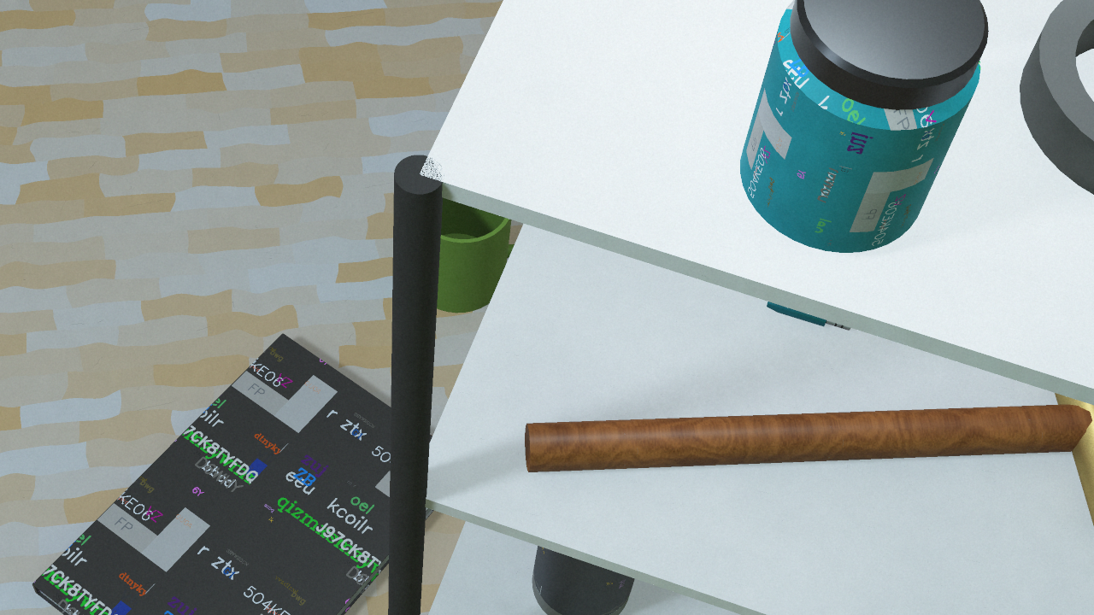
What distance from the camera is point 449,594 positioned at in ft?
3.578

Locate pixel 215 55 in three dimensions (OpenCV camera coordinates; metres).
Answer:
(-0.268, -0.203, 1.340)

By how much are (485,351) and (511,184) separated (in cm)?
27.6

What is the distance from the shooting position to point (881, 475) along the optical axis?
2.844 ft

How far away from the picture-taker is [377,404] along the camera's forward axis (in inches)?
45.61

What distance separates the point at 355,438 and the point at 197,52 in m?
0.387

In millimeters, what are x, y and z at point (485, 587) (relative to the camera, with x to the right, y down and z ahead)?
(-40, 185, 1095)

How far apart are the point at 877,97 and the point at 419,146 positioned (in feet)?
2.605

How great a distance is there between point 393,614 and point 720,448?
0.231 metres

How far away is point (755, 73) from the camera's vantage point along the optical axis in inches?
26.09

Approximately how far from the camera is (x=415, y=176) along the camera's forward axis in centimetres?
62.0

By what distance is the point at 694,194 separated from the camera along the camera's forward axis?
24.65 inches

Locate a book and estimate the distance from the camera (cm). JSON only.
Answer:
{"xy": [247, 506], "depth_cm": 110.7}

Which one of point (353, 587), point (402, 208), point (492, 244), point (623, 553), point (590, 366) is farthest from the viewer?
point (492, 244)

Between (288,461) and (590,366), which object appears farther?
(288,461)

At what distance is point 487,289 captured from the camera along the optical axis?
1.211 meters

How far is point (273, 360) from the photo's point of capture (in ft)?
3.841

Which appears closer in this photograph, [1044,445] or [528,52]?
[528,52]
